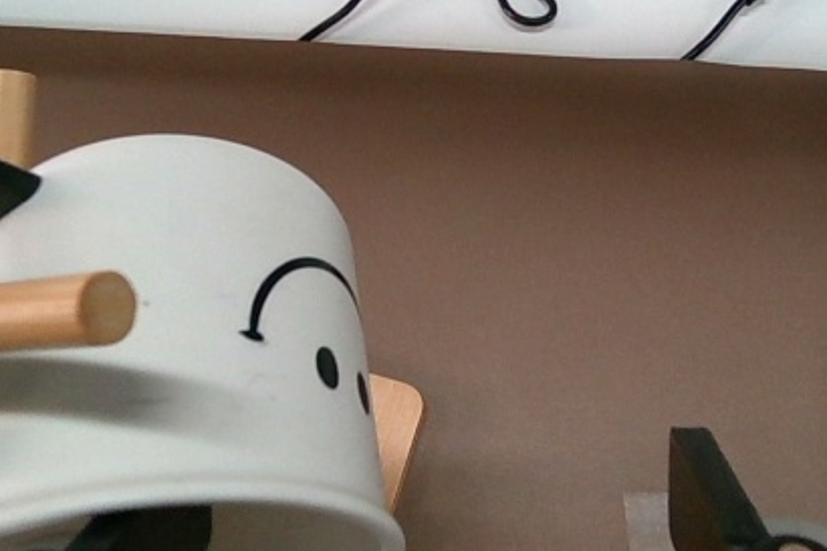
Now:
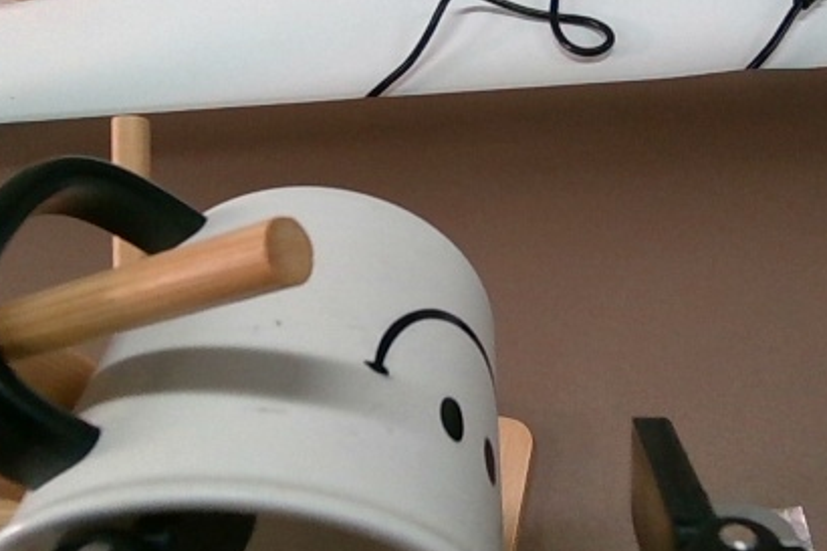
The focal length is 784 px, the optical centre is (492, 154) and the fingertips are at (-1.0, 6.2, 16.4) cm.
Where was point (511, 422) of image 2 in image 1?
[402, 386]
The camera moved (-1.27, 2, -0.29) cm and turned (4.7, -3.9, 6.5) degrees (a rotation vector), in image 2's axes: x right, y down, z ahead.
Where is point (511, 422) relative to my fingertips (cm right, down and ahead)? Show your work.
Match in image 1: (402, 386)
Lens distortion: small
Without the rotation = (402, 386) rotated by (-4.7, 3.9, -6.5) degrees = (485, 463)
Disparity in y = 463 - 422 = 41 px
Pixels from centre = 463 - 154 = 309 px
Depth = (focal length * move down - pixels from centre * move ahead) / disparity = (784 * 2 - 309 * (-0.29)) / 41 = (1568 - (-89.61)) / 41 = 1657.61 / 41 = 40.4 cm
Right of the camera = (x - centre x) * depth / focal length = (511 - 492) * 40.4 / 784 = 1.0 cm
Down from the camera = (y - centre y) * depth / focal length = (422 - 154) * 40.4 / 784 = 13.8 cm
From the fingertips = (right, down, depth) - fingertips = (1.0, 13.8, 40.4) - (-1.0, 6.2, 16.4) = (2.0, 7.6, 24.0) cm
Would closing now pinch that exact spot? no
